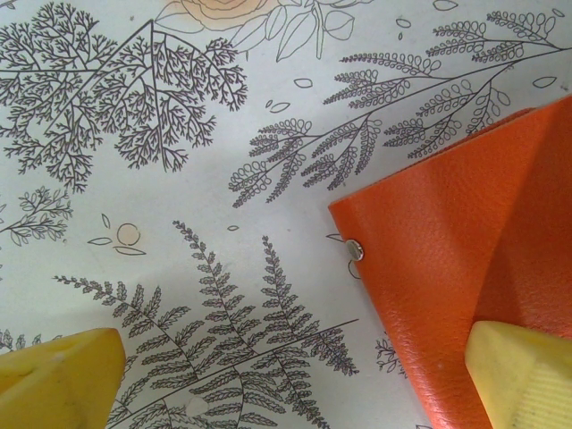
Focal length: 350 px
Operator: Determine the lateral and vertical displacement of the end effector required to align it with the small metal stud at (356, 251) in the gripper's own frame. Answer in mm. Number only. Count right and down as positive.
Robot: 17, -21
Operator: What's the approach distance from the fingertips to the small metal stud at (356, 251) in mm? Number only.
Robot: 13
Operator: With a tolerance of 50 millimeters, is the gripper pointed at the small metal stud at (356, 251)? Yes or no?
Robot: yes
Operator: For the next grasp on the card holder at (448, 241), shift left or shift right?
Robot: right
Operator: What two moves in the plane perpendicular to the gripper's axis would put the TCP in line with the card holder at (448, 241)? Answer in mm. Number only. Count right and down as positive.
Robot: 39, -26
